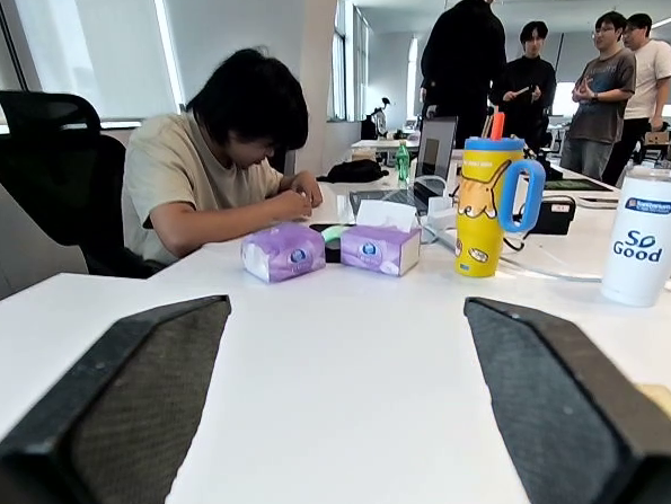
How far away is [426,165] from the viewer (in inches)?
43.58

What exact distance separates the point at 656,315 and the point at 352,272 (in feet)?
1.403

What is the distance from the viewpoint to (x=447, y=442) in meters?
0.263

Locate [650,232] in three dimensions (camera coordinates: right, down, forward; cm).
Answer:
(40.1, -2.4, 43.0)

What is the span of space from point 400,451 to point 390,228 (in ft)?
1.327

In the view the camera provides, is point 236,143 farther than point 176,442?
Yes

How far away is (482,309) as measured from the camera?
0.085 meters

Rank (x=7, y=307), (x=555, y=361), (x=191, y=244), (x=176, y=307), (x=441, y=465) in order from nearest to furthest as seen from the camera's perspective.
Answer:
(x=555, y=361) → (x=176, y=307) → (x=441, y=465) → (x=7, y=307) → (x=191, y=244)

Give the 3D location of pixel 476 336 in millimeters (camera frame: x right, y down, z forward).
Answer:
(37, 22, 88)

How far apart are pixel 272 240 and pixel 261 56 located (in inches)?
20.13

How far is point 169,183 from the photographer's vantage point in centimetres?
81.9

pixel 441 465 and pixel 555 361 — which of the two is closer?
pixel 555 361

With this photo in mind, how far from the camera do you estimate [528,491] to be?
2.46 inches

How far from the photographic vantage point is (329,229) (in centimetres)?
72.7

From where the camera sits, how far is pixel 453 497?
22.2 centimetres

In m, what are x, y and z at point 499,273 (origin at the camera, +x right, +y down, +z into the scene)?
(0.280, 0.037, 0.577)

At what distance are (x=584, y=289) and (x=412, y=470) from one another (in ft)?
1.421

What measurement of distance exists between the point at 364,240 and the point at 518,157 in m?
0.259

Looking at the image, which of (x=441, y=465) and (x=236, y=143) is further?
(x=236, y=143)

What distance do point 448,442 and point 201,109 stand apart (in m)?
0.910

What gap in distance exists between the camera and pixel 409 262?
596 mm

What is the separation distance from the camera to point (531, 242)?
70.4 centimetres

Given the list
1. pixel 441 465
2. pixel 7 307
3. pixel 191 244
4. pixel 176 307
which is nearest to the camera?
pixel 176 307
